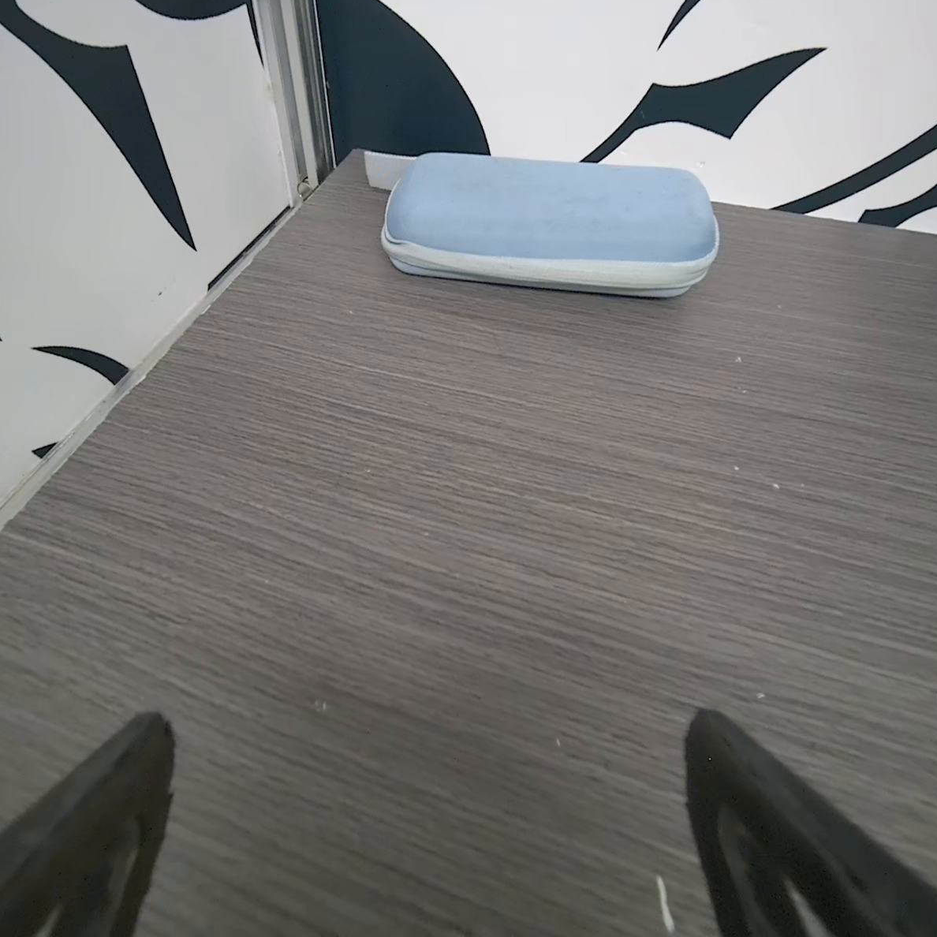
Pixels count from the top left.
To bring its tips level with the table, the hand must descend 6.5 cm.
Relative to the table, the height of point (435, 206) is 4.2 cm.
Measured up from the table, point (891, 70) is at 7.6 cm.
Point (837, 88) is 6.6 cm above the table.
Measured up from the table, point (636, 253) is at 3.2 cm.
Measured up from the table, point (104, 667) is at 0.0 cm.
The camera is 16.8 cm above the table.
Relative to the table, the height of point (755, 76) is 6.8 cm.
